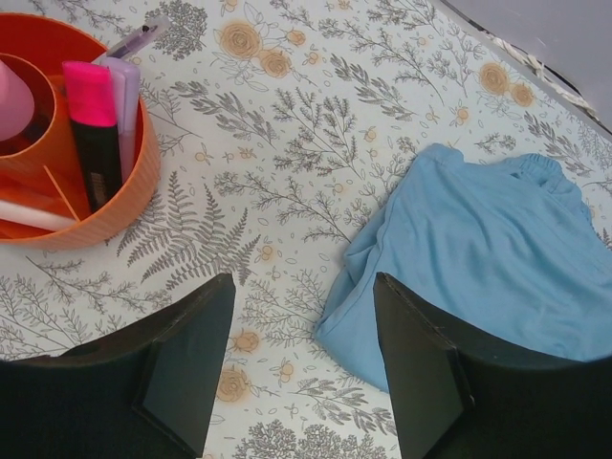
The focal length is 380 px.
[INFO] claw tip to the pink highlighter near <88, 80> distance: 18 centimetres.
